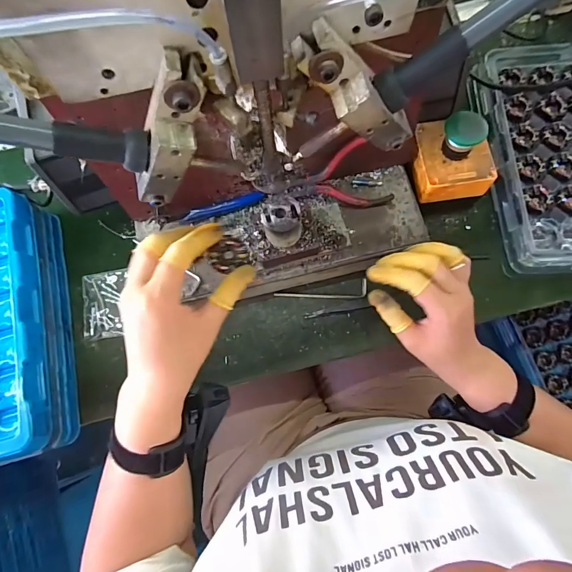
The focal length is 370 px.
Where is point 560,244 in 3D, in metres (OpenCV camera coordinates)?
(0.291, -0.044, 0.396)

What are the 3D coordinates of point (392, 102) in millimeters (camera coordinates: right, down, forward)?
(59, -101, 206)

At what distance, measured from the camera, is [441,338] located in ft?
1.093

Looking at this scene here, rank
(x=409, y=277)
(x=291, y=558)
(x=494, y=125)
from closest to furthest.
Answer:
(x=291, y=558), (x=409, y=277), (x=494, y=125)

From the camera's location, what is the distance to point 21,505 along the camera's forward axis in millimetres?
568

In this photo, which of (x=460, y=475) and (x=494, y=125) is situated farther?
(x=494, y=125)

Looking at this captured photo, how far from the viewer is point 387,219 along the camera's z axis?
38.8 centimetres

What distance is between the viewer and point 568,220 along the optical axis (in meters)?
0.400

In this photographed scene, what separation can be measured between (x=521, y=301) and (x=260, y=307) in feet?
0.943

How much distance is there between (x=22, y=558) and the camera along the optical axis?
1.725ft

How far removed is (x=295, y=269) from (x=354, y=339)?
103 mm

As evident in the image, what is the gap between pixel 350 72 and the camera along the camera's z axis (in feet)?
0.641

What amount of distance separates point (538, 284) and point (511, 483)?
22.8 centimetres

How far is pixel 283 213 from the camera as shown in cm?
32.4

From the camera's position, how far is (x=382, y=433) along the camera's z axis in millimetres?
350

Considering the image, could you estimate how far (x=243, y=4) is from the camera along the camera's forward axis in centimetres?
12.8

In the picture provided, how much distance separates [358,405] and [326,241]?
11.29 inches

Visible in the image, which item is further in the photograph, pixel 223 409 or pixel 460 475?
pixel 223 409

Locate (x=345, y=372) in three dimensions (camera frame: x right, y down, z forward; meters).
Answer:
(0.091, 0.132, 0.568)

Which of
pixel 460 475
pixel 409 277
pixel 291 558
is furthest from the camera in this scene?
pixel 409 277

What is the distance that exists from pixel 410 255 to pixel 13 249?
391mm

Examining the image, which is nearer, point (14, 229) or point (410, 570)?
point (410, 570)

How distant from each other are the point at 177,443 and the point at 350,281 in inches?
9.50
